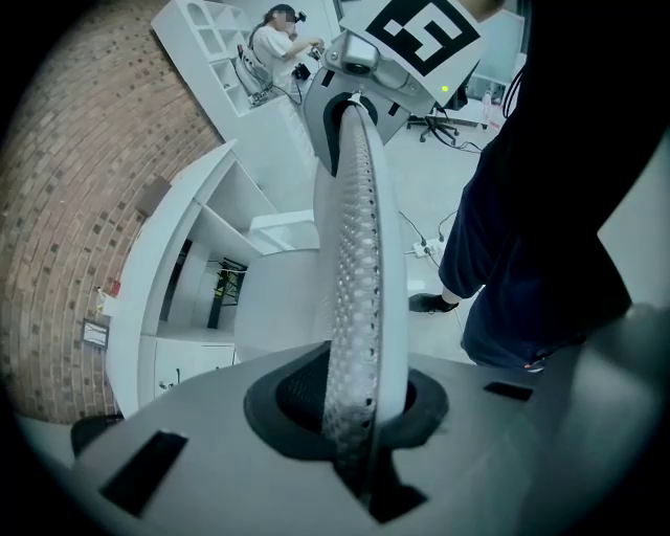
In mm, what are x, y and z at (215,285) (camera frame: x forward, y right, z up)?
(997, -906, -147)

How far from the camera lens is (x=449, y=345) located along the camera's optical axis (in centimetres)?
66.3

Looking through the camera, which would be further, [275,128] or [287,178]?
[287,178]

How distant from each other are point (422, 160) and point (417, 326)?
1.45 meters

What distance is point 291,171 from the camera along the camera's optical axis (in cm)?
129.8

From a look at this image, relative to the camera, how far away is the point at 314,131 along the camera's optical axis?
0.13 m

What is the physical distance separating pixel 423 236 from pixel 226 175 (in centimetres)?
121.0

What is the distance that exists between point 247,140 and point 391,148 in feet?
4.49

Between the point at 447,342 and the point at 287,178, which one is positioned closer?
the point at 447,342

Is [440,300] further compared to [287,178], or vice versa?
[287,178]

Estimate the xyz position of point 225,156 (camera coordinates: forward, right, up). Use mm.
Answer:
(532, -497, 487)

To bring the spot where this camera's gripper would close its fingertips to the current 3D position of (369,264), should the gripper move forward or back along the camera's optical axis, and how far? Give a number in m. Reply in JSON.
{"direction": "back", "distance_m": 0.038}

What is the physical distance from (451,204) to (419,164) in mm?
531

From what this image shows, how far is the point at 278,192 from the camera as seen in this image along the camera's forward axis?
1.42 metres

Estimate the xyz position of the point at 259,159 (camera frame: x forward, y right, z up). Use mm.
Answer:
(1172, -699, 951)

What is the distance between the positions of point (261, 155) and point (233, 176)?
0.67m

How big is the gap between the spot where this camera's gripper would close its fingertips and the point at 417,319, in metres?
0.80

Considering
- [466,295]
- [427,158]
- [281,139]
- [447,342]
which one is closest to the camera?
[466,295]

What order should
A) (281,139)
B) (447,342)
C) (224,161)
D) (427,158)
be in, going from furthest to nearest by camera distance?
1. (427,158)
2. (281,139)
3. (447,342)
4. (224,161)

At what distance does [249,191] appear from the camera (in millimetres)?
792

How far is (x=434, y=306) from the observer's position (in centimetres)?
69.2

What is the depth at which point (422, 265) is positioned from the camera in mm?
862

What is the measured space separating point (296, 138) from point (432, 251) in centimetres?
133.7

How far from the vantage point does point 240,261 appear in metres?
1.01

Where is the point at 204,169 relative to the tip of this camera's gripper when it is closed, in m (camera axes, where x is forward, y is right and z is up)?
(0.384, -0.576, 0.468)

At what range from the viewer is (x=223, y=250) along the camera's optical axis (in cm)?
87.4

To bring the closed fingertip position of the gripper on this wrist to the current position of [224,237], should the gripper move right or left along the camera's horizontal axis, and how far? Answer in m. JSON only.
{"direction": "left", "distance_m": 0.591}
